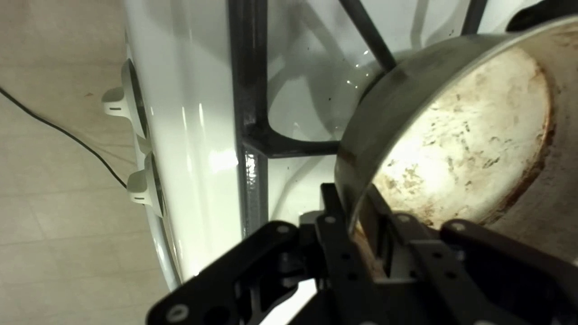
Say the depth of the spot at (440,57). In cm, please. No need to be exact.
13 centimeters
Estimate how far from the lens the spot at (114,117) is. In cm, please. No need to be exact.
115 centimeters
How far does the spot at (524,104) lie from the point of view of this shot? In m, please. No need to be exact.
0.17 meters
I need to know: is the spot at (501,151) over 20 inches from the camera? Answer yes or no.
no
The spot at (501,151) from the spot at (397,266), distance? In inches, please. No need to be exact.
5 inches
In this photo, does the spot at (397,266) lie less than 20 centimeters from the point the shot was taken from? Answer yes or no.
yes
